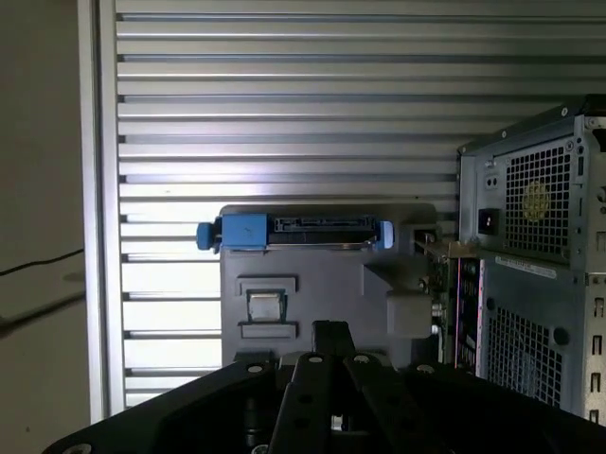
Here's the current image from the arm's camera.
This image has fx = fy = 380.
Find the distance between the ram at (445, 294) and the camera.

0.301 meters

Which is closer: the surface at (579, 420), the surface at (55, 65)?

the surface at (579, 420)

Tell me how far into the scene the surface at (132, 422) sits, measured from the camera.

0.086 meters

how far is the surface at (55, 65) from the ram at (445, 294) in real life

1.332 meters

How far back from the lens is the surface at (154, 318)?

0.378 meters

